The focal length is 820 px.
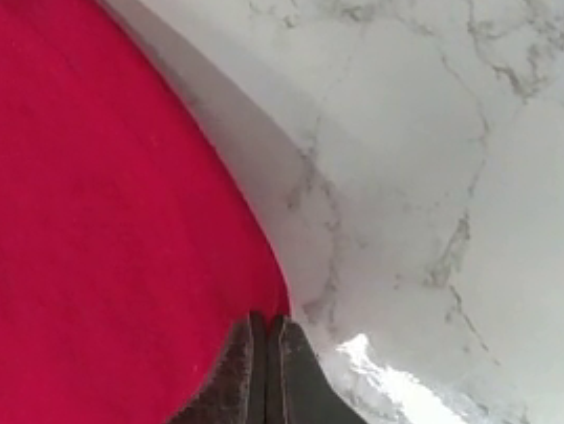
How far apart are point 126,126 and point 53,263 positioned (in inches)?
1.53

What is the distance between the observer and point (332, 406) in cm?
10.1

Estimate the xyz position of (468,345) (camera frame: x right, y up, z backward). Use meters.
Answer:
(0.038, -0.027, -0.165)

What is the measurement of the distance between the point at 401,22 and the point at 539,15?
0.03 m

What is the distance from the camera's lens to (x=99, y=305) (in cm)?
18.7

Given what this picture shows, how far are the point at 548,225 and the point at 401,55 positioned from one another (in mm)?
43

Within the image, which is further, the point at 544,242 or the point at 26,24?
the point at 26,24

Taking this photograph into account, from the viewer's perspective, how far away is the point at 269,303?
17.2cm

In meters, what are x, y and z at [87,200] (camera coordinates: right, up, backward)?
(-0.043, 0.003, -0.183)

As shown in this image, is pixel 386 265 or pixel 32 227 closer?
pixel 386 265

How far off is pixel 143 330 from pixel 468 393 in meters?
0.07

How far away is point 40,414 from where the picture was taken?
200 millimetres

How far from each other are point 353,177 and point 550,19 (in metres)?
0.05

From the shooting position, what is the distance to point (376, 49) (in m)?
0.16

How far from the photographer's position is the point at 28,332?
0.20 meters

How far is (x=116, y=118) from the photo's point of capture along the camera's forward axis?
0.17 metres

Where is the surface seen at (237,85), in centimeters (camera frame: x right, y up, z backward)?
(-0.9, 2.6, -17.1)

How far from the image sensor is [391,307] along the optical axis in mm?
169

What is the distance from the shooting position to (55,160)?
18.3cm

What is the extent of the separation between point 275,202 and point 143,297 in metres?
0.04
